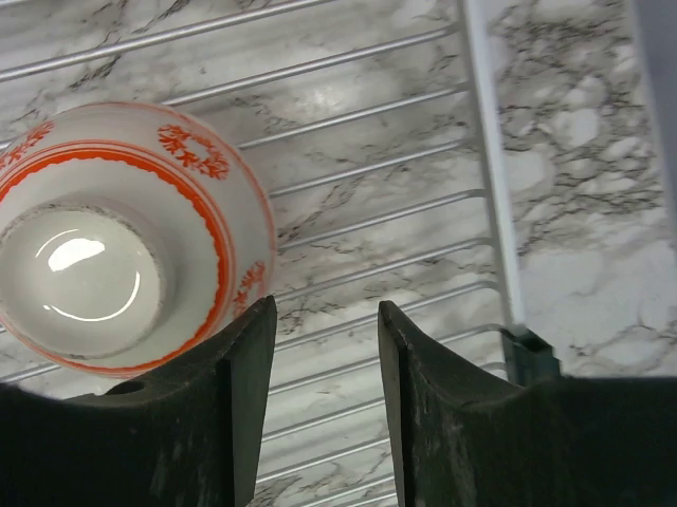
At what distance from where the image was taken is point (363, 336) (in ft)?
0.84

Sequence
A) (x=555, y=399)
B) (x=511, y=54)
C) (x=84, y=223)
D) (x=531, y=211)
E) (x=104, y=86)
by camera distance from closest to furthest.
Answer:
(x=555, y=399) < (x=84, y=223) < (x=104, y=86) < (x=511, y=54) < (x=531, y=211)

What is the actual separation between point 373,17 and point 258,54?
0.06 meters

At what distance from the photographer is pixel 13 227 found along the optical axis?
0.11 metres

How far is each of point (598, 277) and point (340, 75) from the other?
211 mm

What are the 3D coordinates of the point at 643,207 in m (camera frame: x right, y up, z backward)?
(0.195, 0.032, -0.265)

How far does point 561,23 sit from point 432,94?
0.08 m

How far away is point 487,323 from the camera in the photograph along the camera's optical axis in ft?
0.88

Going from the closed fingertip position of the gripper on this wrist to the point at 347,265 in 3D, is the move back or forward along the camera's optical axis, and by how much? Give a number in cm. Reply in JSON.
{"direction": "forward", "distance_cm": 9.4}

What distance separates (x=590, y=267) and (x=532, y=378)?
13.0cm

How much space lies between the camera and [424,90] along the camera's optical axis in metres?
0.22

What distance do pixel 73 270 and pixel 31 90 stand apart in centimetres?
13.4

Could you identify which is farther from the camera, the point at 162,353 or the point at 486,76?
the point at 486,76

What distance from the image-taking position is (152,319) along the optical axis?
0.12m

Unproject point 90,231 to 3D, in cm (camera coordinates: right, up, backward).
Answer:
(-7.0, 0.7, -11.4)

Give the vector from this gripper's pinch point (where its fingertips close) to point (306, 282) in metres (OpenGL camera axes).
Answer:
(-0.015, 0.004, -0.092)

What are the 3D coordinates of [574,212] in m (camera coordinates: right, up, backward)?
(0.146, 0.027, -0.258)

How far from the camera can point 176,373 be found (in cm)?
8.4

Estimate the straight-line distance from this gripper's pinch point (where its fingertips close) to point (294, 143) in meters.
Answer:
0.11

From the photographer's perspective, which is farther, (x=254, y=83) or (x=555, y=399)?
(x=254, y=83)

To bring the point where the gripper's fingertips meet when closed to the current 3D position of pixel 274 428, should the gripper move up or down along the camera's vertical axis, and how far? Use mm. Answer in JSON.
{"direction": "down", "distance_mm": 90}

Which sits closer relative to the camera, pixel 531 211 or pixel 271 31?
pixel 271 31

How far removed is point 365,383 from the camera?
0.27 meters

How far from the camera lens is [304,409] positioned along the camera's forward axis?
0.861 feet

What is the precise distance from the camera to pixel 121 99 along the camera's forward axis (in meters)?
0.20

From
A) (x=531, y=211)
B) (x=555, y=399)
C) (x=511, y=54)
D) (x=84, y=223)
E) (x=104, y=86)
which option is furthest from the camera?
(x=531, y=211)

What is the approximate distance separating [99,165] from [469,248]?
20.0 cm
